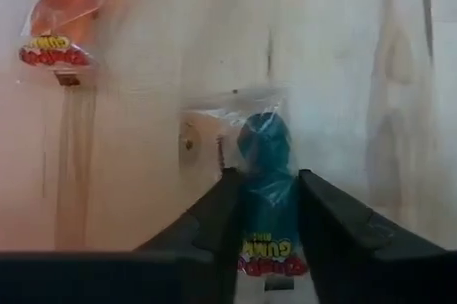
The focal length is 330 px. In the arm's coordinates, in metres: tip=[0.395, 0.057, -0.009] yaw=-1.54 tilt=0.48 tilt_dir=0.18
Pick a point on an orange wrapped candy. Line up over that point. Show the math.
Orange wrapped candy: pixel (66, 13)
Where the gripper would land: (270, 183)
Error right in the image ≈ -0.072 m
Error up in the image ≈ 0.060 m
Image right, in the arm's axes = (cos(yaw), sin(yaw)) = (cos(-1.54), sin(-1.54)) = (0.031, -1.000)
Image up, in the arm's axes = (-sin(yaw), cos(yaw)) = (1.000, 0.031)
Move = error right · image right + error up · image up = -0.072 · (0.031, -1.000) + 0.060 · (1.000, 0.031) = (0.058, 0.074) m
Goal = tip + move = (0.395, 0.057) + (0.058, 0.074) = (0.453, 0.131) m
Distance to move = √(0.058² + 0.074²) = 0.094 m
Lined up to begin with (within 0.02 m)? 0.094 ≥ 0.02, so no
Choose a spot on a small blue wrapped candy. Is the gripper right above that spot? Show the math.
Small blue wrapped candy: pixel (266, 160)
Where the gripper would land: (270, 183)
Error right in the image ≈ -0.002 m
Error up in the image ≈ 0.007 m
Image right, in the arm's axes = (cos(yaw), sin(yaw)) = (cos(-1.54), sin(-1.54)) = (0.031, -1.000)
Image up, in the arm's axes = (-sin(yaw), cos(yaw)) = (1.000, 0.031)
Move = error right · image right + error up · image up = -0.002 · (0.031, -1.000) + 0.007 · (1.000, 0.031) = (0.007, 0.002) m
Goal = tip + move = (0.395, 0.057) + (0.007, 0.002) = (0.402, 0.059) m
Distance to move = √(0.007² + 0.002²) = 0.007 m
Lined up (within 0.02 m)? 0.007 < 0.02, so yes
